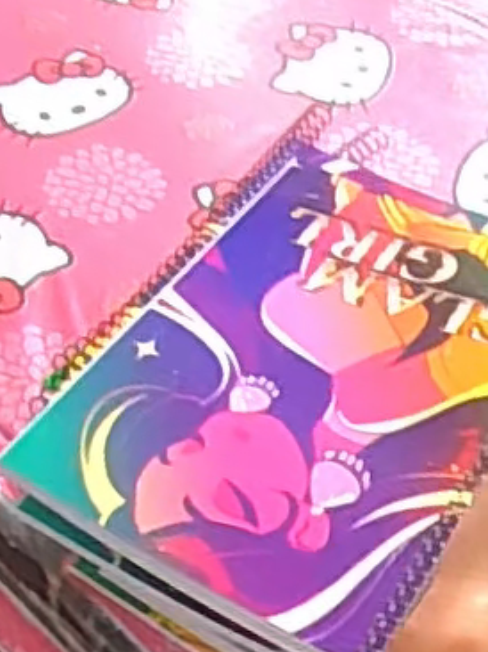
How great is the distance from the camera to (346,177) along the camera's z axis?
0.482 metres

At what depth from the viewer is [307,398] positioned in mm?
395

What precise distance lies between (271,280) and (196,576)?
0.135m

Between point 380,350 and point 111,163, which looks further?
point 111,163

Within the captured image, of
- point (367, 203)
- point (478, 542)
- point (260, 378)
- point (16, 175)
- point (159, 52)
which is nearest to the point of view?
point (478, 542)

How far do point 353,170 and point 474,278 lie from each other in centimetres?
8.7

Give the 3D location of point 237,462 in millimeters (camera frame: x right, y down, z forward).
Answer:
(-2, 48, 375)

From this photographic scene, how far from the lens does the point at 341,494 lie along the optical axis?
36.5 centimetres

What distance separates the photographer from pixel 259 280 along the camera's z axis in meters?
0.433

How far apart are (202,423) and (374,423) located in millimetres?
63

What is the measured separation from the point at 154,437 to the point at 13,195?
0.264 m

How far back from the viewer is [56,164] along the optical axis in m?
0.622

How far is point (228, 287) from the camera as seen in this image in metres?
0.432

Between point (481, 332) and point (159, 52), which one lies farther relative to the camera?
point (159, 52)

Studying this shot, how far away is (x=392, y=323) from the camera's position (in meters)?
0.417

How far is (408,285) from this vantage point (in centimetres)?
43.1

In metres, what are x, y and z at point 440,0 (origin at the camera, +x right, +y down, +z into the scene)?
(0.131, -0.215, 0.724)

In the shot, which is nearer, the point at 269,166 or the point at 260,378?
the point at 260,378

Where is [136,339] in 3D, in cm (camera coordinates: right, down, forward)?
(-4.1, 0.6, 41.1)

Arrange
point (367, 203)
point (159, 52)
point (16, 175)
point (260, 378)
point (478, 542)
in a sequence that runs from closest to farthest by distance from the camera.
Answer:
point (478, 542) → point (260, 378) → point (367, 203) → point (16, 175) → point (159, 52)

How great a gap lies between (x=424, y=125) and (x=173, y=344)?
0.285m

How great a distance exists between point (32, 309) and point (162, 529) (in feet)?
0.703

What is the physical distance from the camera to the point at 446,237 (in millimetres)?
449
